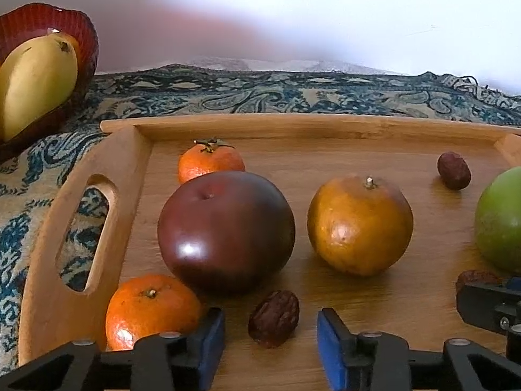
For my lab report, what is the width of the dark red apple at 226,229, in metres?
0.06
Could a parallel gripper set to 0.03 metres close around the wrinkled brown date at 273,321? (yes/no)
yes
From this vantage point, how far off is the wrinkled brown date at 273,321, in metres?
0.16
